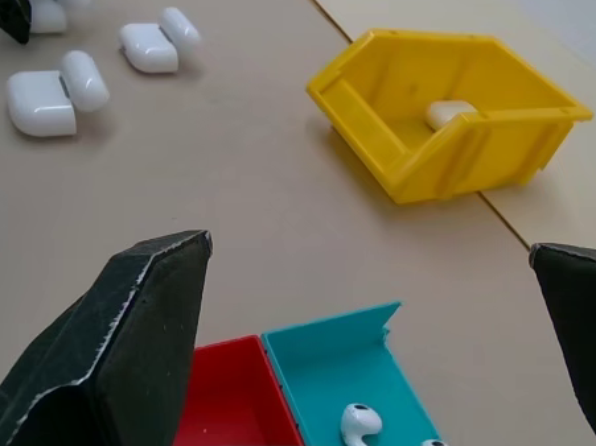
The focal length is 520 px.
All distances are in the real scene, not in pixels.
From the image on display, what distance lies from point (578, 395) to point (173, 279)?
6.9cm

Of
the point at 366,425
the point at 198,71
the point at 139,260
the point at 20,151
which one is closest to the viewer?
the point at 139,260

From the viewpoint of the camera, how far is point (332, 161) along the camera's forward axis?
1.225 feet

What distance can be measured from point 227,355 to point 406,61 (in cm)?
29.1

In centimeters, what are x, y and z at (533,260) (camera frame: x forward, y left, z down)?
(9.6, -4.5, 0.7)

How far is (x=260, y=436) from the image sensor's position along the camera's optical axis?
0.704 feet

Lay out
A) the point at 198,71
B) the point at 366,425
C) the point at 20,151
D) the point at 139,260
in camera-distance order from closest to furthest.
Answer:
the point at 139,260, the point at 366,425, the point at 20,151, the point at 198,71

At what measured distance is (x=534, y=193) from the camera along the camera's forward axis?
0.408 metres

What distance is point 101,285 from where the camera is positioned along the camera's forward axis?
0.069 meters

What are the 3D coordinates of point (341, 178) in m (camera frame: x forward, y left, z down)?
(0.361, -0.031, -0.031)

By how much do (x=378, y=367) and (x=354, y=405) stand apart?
3.2cm

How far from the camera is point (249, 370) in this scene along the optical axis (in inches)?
8.81

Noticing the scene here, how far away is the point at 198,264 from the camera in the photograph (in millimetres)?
96

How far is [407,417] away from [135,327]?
7.97 inches

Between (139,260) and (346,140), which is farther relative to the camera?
(346,140)

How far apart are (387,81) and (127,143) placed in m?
0.206

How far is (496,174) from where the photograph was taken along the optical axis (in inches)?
15.16

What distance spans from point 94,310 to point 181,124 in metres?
0.311

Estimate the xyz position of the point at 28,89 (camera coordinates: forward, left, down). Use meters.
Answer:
(0.317, 0.158, -0.079)

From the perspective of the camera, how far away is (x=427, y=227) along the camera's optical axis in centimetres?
34.2

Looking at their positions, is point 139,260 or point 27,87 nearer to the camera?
point 139,260

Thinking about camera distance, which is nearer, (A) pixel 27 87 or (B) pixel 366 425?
(B) pixel 366 425

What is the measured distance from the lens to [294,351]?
241mm
